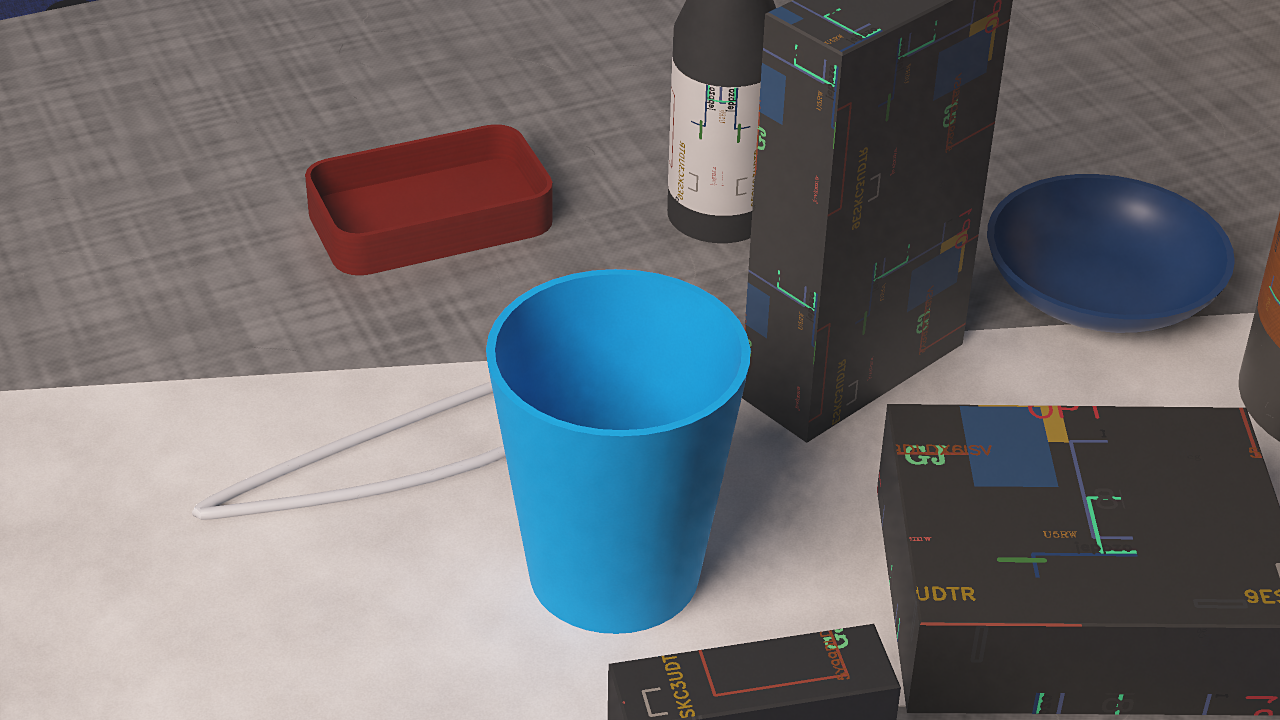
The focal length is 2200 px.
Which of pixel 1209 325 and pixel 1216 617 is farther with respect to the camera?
pixel 1209 325

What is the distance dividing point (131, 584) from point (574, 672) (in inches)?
6.55

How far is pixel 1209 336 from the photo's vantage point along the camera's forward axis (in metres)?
0.922

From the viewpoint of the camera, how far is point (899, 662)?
77.5 cm

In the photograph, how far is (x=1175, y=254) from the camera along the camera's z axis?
95.2 centimetres

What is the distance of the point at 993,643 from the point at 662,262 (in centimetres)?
28.1

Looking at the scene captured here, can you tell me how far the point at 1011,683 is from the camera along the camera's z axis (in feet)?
2.451

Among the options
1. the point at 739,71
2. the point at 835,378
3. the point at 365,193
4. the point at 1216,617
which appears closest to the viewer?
the point at 1216,617

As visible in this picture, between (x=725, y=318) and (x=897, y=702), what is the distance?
0.508ft

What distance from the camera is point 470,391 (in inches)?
34.53

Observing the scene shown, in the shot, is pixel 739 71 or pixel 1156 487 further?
pixel 739 71

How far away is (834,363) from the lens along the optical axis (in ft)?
2.782

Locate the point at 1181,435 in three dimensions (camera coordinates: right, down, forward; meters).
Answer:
(0.198, 0.028, 0.804)

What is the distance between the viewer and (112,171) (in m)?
1.000

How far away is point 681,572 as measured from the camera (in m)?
0.772

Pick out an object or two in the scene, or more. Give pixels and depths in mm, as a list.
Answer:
- box (1081, 559): 753 mm
- tray (428, 199): 983 mm

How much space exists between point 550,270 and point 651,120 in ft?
0.416

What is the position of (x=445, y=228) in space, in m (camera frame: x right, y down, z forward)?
(-0.084, -0.057, 0.945)
